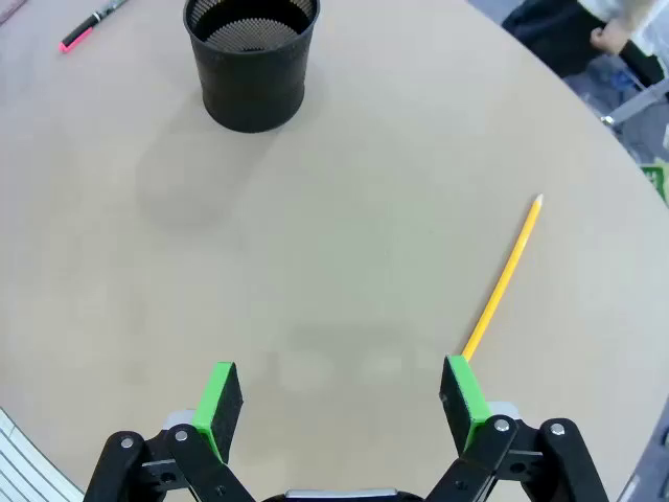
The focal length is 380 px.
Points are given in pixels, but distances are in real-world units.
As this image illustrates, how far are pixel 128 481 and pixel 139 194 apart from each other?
227 millimetres

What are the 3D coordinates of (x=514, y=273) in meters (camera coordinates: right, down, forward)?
(0.150, 0.012, 0.293)

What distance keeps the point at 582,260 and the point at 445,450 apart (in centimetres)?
21.4

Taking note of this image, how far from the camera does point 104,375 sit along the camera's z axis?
230 mm

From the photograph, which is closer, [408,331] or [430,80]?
[408,331]

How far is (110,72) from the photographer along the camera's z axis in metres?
0.26

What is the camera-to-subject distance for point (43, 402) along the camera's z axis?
21.7 centimetres

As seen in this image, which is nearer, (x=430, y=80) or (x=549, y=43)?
(x=430, y=80)

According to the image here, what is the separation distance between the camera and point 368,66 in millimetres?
301

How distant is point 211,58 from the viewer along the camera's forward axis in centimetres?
18.9

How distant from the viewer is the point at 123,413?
0.23 m

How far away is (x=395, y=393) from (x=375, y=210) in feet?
0.45

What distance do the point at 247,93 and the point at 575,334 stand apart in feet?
1.10

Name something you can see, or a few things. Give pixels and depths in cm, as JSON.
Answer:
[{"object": "yellow pencil", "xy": [504, 280], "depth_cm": 28.4}]

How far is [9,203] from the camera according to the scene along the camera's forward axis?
0.23 m

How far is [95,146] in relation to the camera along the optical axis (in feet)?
0.83

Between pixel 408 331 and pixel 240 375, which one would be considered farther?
pixel 408 331

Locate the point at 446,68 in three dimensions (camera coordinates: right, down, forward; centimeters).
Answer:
(10.5, -17.8, 31.4)
